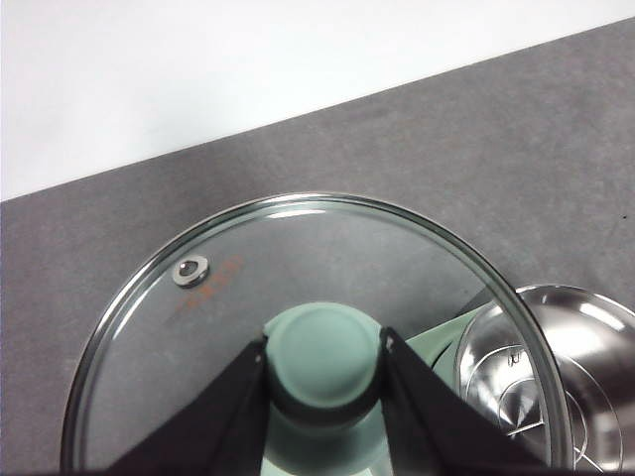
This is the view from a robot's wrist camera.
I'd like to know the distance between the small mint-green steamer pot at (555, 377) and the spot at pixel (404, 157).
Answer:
Roughly 16.4 in.
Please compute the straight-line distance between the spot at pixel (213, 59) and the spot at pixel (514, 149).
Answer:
Roughly 14.5 in.
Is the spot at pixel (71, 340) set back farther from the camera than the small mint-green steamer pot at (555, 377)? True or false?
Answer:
True.
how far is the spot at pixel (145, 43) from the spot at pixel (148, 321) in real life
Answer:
Roughly 12.8 in.
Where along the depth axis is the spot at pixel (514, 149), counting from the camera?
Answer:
Roughly 22.1 in.
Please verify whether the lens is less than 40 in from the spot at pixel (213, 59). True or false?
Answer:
True.
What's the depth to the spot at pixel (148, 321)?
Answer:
Roughly 6.4 in.
